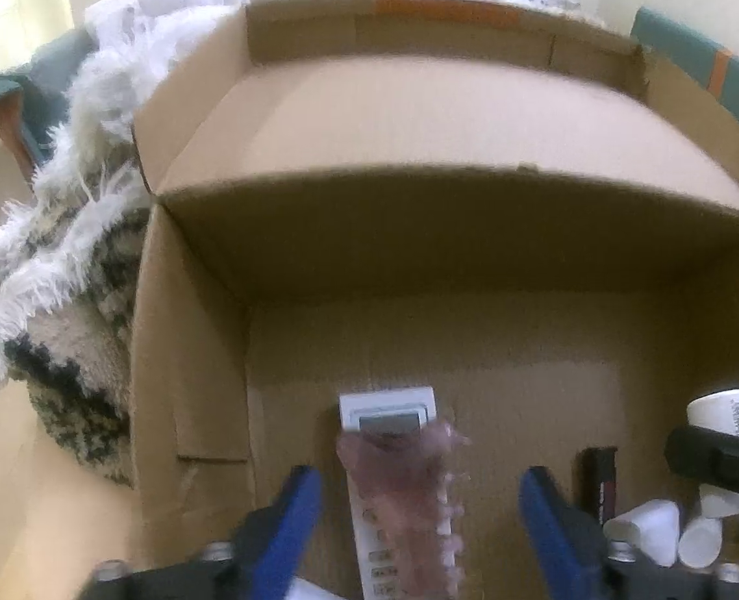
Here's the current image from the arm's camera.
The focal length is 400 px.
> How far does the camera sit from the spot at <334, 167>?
12 cm
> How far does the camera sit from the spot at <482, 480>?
18 cm
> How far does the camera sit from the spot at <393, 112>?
15 cm
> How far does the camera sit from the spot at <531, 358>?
20 cm
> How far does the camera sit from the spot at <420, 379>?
20 cm
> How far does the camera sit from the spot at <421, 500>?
15 cm
